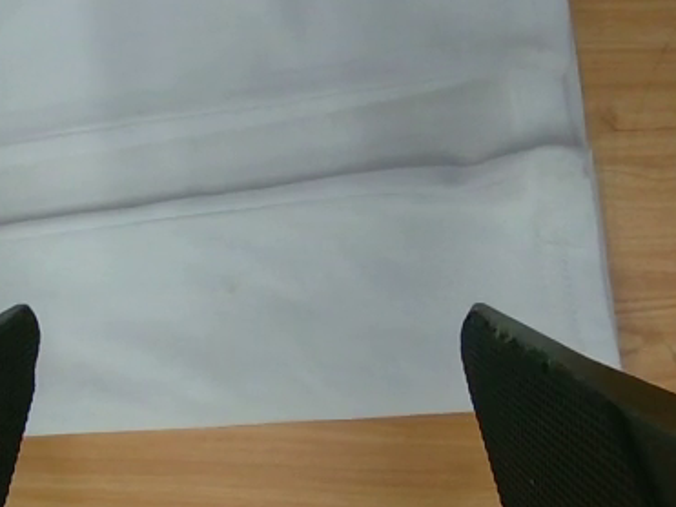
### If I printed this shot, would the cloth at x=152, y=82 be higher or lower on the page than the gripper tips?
higher

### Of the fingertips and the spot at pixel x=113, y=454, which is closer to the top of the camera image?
the fingertips

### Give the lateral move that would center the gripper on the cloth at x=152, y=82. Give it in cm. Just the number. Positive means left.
+4.1

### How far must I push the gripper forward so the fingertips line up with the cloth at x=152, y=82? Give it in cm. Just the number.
14.8

